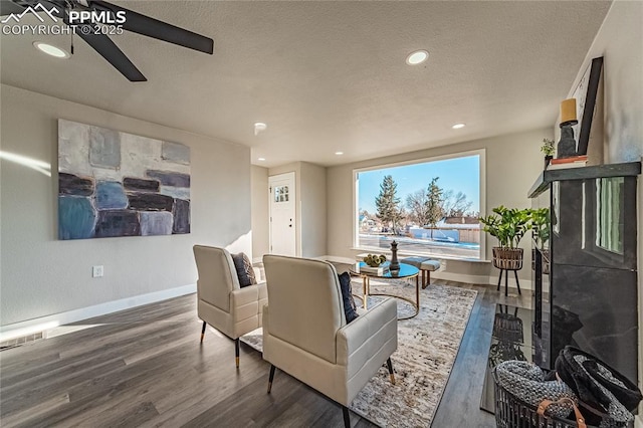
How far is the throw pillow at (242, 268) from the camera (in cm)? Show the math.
Edge pixels: (239, 252), (249, 286)
Physical size ≈ 31.0 cm
Apparent size = √((249 − 239)² + (286 − 252)²) = 35 px
Focal length ≈ 250 px
Depth = focal length × physical size ÷ apparent size = 250 × 31.0 ÷ 35 = 221.4 cm
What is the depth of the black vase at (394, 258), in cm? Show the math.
Edge pixels: (394, 240), (394, 272)
Physical size ≈ 40.6 cm
Apparent size = 272 − 240 = 32 px
Depth = focal length × physical size ÷ apparent size = 250 × 40.6 ÷ 32 = 317.2 cm
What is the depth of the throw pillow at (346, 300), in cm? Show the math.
Edge pixels: (343, 272), (353, 320)
Physical size ≈ 30.2 cm
Apparent size = √((353 − 343)² + (320 − 272)²) = 49 px
Depth = focal length × physical size ÷ apparent size = 250 × 30.2 ÷ 49 = 154.1 cm
